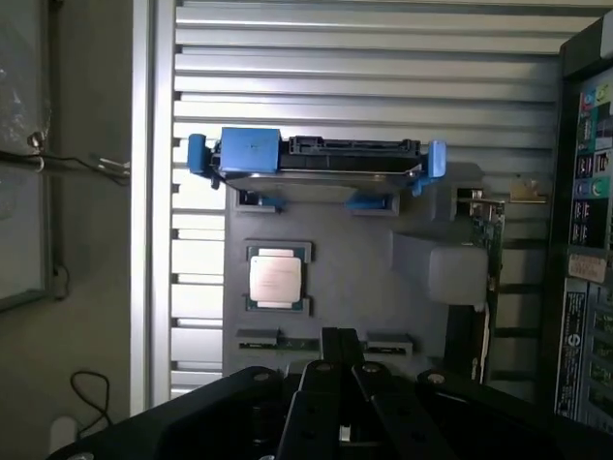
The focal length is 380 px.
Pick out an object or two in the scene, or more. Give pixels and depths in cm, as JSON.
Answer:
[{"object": "ram", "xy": [265, 340], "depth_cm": 30.9}]

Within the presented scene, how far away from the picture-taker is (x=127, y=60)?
118.0cm

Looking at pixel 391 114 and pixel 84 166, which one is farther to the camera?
pixel 84 166

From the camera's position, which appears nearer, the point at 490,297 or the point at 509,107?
the point at 490,297

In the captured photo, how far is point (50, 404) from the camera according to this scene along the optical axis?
4.057ft

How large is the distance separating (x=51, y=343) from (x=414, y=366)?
4.303 ft

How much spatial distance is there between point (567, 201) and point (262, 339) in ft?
0.898

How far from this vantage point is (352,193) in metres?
0.239

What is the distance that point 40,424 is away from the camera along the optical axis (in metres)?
1.243

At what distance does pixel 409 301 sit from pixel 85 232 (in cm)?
117.9

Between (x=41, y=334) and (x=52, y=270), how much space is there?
24.7cm

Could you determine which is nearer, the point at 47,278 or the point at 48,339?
the point at 47,278

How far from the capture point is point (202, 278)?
1.124ft

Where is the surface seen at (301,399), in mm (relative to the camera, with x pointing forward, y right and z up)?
(88, -1, -39)

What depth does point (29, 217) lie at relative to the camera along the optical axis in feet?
3.547

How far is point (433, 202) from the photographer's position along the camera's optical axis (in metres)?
0.321

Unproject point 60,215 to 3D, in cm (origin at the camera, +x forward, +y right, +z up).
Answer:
(120.2, -78.3, 4.6)

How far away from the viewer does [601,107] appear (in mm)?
281
